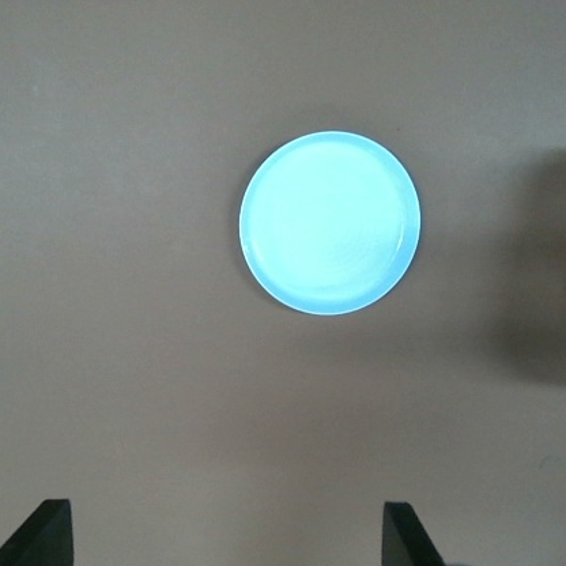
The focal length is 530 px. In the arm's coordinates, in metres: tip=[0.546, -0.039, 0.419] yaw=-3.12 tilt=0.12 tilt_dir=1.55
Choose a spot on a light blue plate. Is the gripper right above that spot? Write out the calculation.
Light blue plate: pixel (329, 210)
Spot straight below the gripper: (252, 307)
Offset right in the image ≈ 0.084 m
Offset up in the image ≈ 0.103 m
Image right, in the arm's axes = (cos(yaw), sin(yaw)) = (cos(-3.12), sin(-3.12)) = (-1.000, -0.022)
Image up, in the arm's axes = (-sin(yaw), cos(yaw)) = (0.022, -1.000)
Move = offset right × image right + offset up × image up = 0.084 × (-1.000, -0.022) + 0.103 × (0.022, -1.000) = (-0.082, -0.105) m
Target = tip + move = (0.546, -0.039) + (-0.082, -0.105) = (0.464, -0.144) m
Distance to move = √((-0.082)² + (-0.105)²) = 0.133 m
Lined up (within 0.02 m)? 0.133 ≥ 0.02, so no
